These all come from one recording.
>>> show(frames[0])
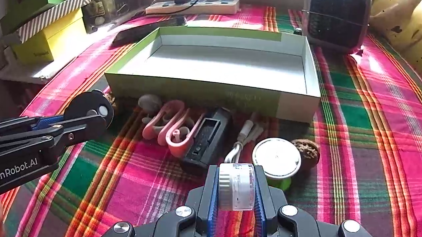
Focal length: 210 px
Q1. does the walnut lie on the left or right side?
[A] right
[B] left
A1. A

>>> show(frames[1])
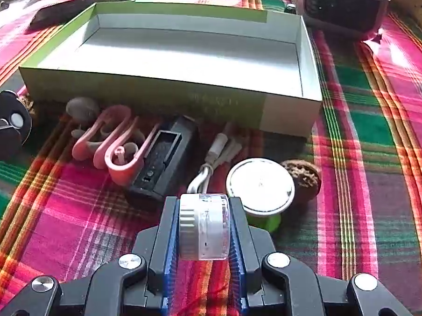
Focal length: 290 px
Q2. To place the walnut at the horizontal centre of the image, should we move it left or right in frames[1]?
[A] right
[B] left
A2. B

